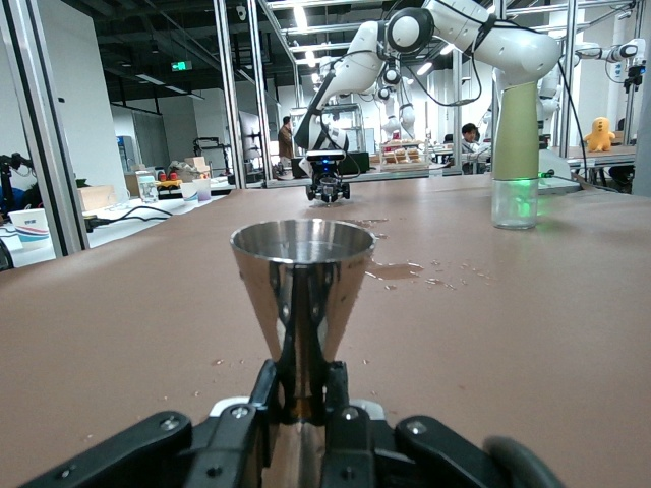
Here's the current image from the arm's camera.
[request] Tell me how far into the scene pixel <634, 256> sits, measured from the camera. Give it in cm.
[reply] Approximately 47.4 cm
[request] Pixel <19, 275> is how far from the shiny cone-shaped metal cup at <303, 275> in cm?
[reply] Approximately 69.8 cm
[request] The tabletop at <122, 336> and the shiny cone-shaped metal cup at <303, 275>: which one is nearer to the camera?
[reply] The shiny cone-shaped metal cup
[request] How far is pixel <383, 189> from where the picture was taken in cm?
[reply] Approximately 144.2 cm
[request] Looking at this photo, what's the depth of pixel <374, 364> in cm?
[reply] Approximately 28.7 cm
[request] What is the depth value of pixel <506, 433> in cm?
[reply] Approximately 20.9 cm
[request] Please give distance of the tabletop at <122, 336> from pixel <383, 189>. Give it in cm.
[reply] Approximately 118.3 cm
